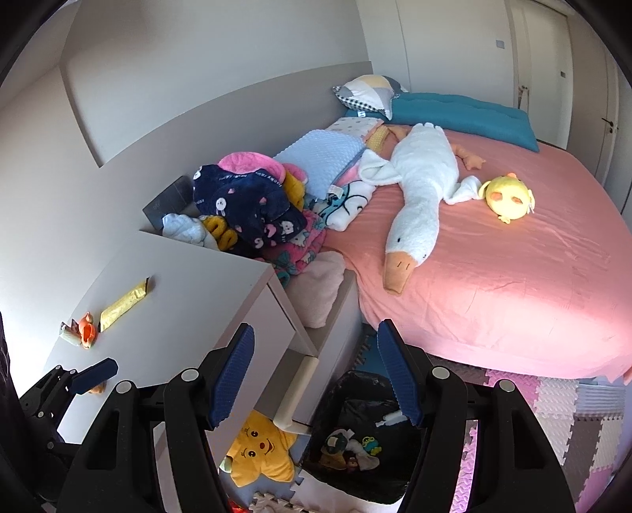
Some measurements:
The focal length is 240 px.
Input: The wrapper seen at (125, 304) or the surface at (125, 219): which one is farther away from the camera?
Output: surface at (125, 219)
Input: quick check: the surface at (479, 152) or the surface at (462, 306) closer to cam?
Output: surface at (462, 306)
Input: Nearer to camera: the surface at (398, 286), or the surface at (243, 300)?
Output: surface at (243, 300)
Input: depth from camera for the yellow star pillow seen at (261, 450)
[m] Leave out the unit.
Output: 0.660
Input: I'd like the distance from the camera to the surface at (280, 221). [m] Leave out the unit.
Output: 0.584
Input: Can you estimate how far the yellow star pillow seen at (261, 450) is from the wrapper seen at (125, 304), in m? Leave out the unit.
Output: 0.694
